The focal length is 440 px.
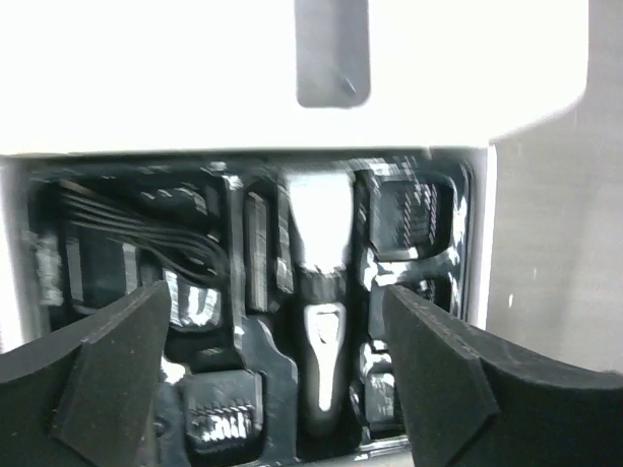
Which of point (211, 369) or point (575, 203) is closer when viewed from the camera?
point (211, 369)

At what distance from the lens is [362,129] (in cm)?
23.8

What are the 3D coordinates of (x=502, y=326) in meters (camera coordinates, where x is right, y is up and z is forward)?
(0.155, -0.076, 0.367)

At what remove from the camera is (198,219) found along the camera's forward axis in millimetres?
247

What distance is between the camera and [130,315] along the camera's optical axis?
4.27 inches

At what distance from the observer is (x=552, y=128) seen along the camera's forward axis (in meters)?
0.343

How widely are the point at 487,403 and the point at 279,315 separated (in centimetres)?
18.9

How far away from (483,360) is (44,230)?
0.716 ft

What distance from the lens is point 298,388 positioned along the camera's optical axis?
270 mm

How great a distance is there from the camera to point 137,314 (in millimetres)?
114

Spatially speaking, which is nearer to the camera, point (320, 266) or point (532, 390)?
point (532, 390)

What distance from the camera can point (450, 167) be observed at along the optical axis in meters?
0.264

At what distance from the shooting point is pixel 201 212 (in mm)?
246

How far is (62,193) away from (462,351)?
21.4 centimetres

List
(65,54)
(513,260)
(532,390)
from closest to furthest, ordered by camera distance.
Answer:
(532,390) → (65,54) → (513,260)

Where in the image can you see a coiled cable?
(147, 231)

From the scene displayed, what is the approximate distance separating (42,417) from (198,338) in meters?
0.184

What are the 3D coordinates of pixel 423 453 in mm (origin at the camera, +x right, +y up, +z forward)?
(28, -55, 110)
